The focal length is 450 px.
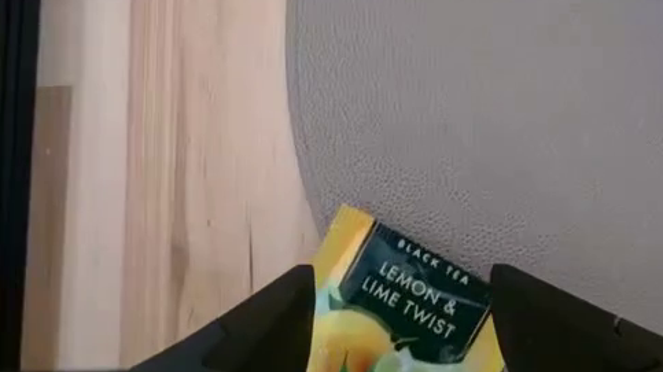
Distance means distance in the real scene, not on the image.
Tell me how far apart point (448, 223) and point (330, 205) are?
0.037 meters

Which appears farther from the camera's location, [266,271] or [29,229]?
[29,229]

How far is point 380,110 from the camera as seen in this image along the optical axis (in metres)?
0.139

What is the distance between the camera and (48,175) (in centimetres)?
16.9

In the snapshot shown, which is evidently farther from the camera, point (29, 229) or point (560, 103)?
point (29, 229)

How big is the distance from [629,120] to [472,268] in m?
0.061

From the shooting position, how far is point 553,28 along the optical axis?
0.128 meters

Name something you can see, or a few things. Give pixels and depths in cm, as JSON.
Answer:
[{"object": "yellow lemon-and-lime tea sachet", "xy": [394, 350], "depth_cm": 11.3}]

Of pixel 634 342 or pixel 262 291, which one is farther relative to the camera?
pixel 262 291

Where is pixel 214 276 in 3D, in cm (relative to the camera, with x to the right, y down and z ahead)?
(-3.8, 3.0, 14.8)

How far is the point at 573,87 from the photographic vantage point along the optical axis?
12.5cm

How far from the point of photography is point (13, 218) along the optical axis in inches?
6.63

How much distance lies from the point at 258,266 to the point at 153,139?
5.9 centimetres

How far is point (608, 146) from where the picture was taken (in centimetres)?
12.1

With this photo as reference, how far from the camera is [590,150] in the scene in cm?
12.2

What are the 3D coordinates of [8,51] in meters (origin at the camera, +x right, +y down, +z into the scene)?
(-0.118, -0.049, 0.173)

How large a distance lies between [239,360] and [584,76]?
0.394 feet

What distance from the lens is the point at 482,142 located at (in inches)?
5.12
